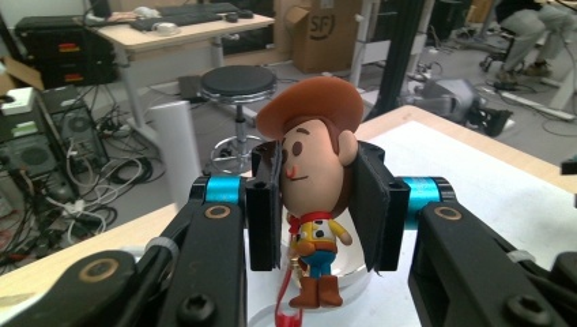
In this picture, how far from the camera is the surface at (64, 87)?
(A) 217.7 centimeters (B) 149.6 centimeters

B

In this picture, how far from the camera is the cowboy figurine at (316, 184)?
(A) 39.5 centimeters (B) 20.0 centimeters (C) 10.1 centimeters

C

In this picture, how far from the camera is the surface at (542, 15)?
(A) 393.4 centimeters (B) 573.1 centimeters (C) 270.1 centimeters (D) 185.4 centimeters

C

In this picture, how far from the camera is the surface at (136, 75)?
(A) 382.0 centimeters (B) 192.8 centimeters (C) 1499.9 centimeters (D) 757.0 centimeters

B

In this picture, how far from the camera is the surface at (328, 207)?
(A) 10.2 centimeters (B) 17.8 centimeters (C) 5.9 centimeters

A

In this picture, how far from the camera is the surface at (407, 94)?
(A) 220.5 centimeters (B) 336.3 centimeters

A

